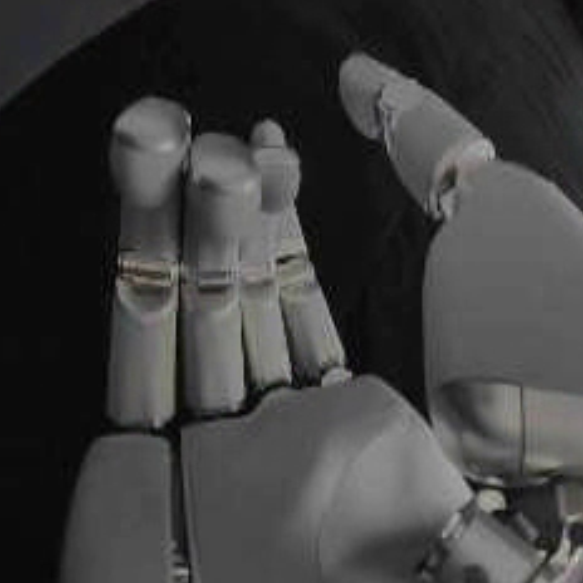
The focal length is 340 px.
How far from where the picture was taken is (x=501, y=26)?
42.18 inches

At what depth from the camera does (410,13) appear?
81.4cm

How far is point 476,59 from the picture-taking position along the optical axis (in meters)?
0.94

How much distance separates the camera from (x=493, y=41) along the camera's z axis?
3.338 ft
